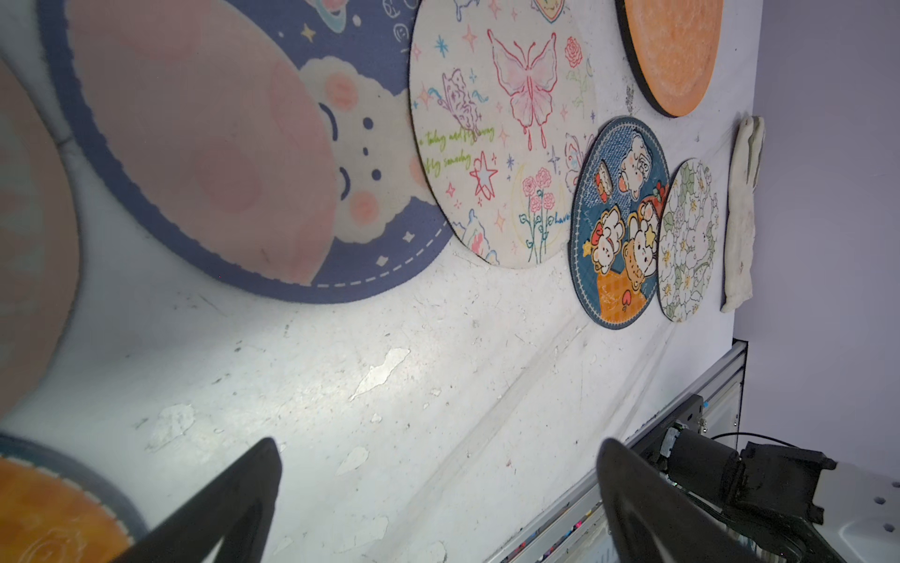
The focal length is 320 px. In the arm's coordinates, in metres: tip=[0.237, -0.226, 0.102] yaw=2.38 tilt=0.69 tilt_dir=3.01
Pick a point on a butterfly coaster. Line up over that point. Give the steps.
Butterfly coaster: pixel (507, 132)
Spot straight below the gripper: (355, 369)
Gap right in the image ≈ 0.100 m
Gap up in the image ≈ 0.128 m
Image right, in the arm's axes = (cos(yaw), sin(yaw)) = (cos(2.38), sin(2.38)) = (-0.724, 0.690)
Image up, in the arm's axes = (-sin(yaw), cos(yaw)) = (-0.690, -0.724)
Move = gap right * image right + gap up * image up = 0.100 * (-0.724, 0.690) + 0.128 * (-0.690, -0.724) = (-0.161, -0.024) m
Target = tip + move = (0.237, -0.226) + (-0.161, -0.024) = (0.076, -0.250) m
Length of the move = sqrt((-0.161)^2 + (-0.024)^2) = 0.163 m
Lined up before moving (within 0.02 m)? 0.163 >= 0.02, so no
